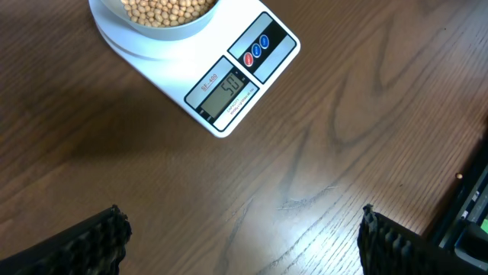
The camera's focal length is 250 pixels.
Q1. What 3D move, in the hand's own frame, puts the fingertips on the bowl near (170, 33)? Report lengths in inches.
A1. 2.7 inches left, 2.3 inches up and 6.8 inches forward

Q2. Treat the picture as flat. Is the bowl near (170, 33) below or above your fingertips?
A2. above

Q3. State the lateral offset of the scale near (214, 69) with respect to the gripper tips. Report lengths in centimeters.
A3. 3.4 centimeters left

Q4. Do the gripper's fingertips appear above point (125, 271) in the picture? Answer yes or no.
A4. yes

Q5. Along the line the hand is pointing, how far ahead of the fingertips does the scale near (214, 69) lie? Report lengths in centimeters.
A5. about 20.5 centimeters

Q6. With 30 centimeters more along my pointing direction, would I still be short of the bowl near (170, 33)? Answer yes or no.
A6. no

